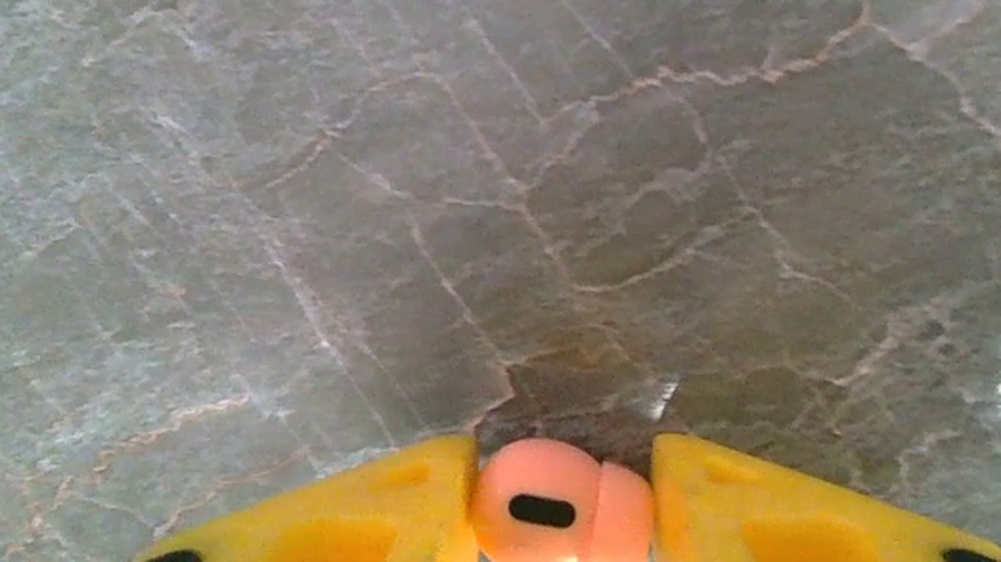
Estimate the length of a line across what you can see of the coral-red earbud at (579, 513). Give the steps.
Actual size ≈ 2.0 cm
Endpoints: (496, 560), (641, 480)
Apparent size = √((641 - 496)² + (560 - 480)²) = 166 px
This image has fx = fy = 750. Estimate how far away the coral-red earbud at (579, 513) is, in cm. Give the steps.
Distance = focal length × actual size / apparent size = 750 × 2.0 / 166 = 9.0 cm
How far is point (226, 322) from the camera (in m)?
0.10
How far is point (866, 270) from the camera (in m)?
0.08
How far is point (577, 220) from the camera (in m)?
0.08
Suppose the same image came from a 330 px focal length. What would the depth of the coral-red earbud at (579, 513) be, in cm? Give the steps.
Distance = focal length × actual size / apparent size = 330 × 2.0 / 166 = 4.0 cm
